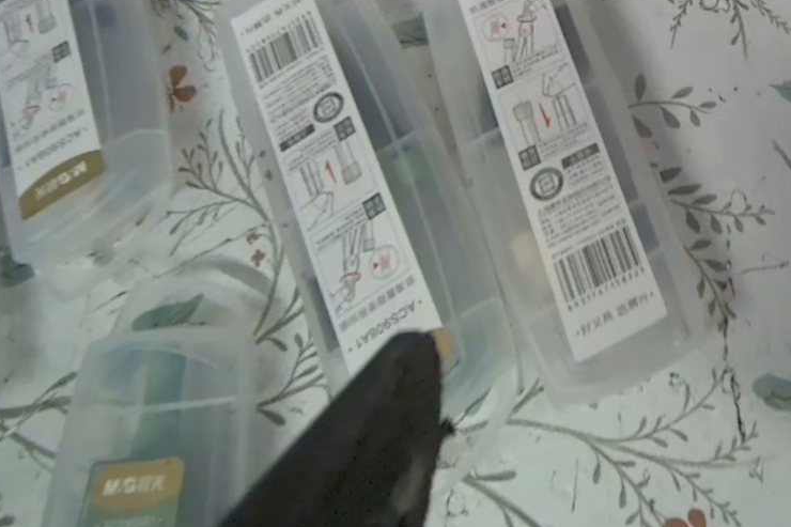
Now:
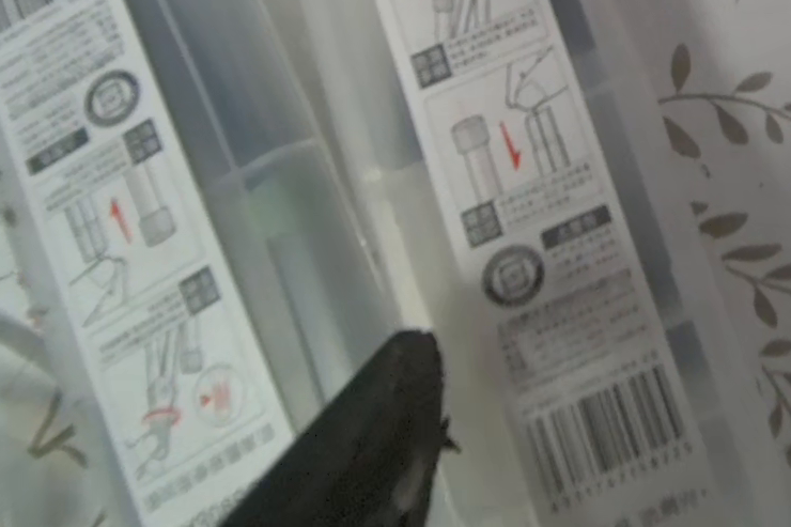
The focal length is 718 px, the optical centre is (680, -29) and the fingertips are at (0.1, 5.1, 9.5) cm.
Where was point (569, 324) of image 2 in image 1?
[577, 207]
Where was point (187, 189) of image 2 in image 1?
[368, 152]
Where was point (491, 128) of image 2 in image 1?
[534, 107]
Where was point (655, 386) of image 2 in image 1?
[624, 238]
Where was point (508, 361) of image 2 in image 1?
[543, 229]
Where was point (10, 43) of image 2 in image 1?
[272, 82]
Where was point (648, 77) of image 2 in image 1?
[621, 88]
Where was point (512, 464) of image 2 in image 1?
[543, 285]
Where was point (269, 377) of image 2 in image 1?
[412, 249]
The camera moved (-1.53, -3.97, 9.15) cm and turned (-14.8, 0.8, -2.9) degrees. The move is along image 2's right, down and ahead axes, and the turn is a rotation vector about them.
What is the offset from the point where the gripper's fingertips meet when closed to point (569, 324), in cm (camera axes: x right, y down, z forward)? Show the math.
Match in image 1: (577, 207)
Lens distortion: small
Without the rotation = (577, 207) rotated by (14.8, -0.8, 2.9) degrees = (565, 9)
Disparity in y = 9 − 324 = -315 px
Pixels from centre = 9 − (-29) = 38 px
Depth = (focal length × move down − pixels from centre × move ahead) ÷ disparity = (718 × (-3.97) − 38 × 9.15) ÷ (-315) = (-2850.46 − 347.7) ÷ (-315) = -3198.16 ÷ (-315) = 10.2 cm
Right of the camera ≈ -1.6 cm
Down from the camera ≈ 4.7 cm
From the fingertips = (right, down, depth) − fingertips = (-1.6, 4.7, 10.2) − (0.1, 5.1, 9.5) = (-1.7, -0.4, 0.7) cm
Between the fingers? maybe
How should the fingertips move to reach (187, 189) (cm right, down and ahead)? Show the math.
Match in image 1: (368, 152)
Lens distortion: small
Without the rotation = (368, 152) rotated by (14.8, -0.8, 2.9) degrees = (361, -52)
Disparity in y = -52 − 189 = -241 px
Pixels from centre = -52 − (-29) = -23 px
Depth = (focal length × move down − pixels from centre × move ahead) ÷ disparity = (718 × (-3.97) − (-23) × 9.15) ÷ (-241) = (-2850.46 − (-210.45)) ÷ (-241) = -2640.01 ÷ (-241) = 11.0 cm
Right of the camera ≈ -7.6 cm
Down from the camera ≈ 3.1 cm
From the fingertips = (right, down, depth) − fingertips = (-7.6, 3.1, 11.0) − (0.1, 5.1, 9.5) = (-7.7, -2.0, 1.5) cm
Between the fingers? no
